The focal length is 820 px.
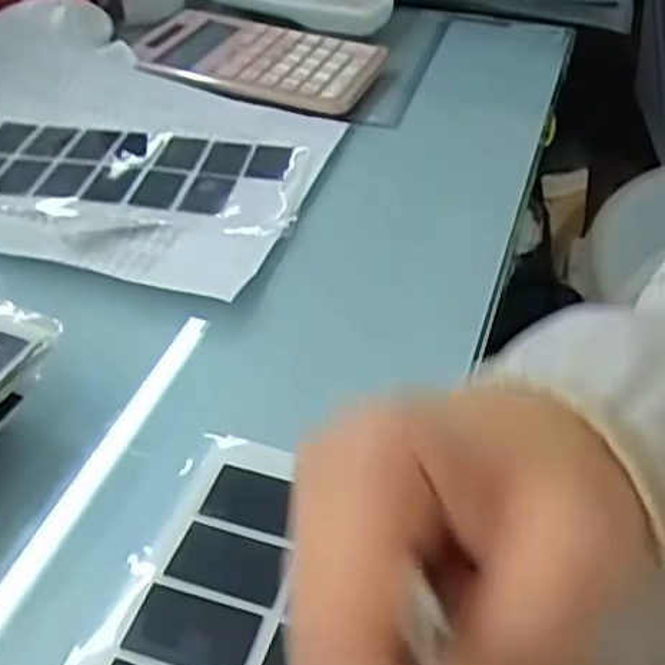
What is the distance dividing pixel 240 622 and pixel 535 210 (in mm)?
626

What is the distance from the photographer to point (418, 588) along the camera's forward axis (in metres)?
0.152

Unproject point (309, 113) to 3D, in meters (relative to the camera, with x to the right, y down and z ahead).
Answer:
(-0.016, -0.150, 0.563)

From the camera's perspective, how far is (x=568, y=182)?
2.771 ft

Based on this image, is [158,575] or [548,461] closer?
[548,461]

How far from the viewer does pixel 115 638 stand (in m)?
0.269

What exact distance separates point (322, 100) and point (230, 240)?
0.569 ft

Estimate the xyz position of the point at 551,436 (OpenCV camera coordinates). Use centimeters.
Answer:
(4.5, 2.1, 17.0)

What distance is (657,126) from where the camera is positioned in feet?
3.648

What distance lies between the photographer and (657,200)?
0.881 m

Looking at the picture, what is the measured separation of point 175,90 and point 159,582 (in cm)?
39.1

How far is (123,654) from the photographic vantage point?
0.265m

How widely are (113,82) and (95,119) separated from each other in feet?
0.105

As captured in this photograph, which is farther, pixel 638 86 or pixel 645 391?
pixel 638 86

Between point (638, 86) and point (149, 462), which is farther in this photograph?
point (638, 86)

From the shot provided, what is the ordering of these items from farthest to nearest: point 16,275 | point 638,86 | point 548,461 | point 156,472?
point 638,86, point 16,275, point 156,472, point 548,461

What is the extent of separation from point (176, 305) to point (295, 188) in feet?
0.423

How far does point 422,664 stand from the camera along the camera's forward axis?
0.146 metres

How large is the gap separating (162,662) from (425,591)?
0.144m

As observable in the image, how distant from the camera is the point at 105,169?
0.513 meters

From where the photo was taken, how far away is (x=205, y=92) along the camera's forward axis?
0.577 m

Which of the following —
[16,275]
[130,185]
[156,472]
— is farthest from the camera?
[130,185]

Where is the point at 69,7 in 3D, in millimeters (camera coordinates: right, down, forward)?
(-190, -235, 591)
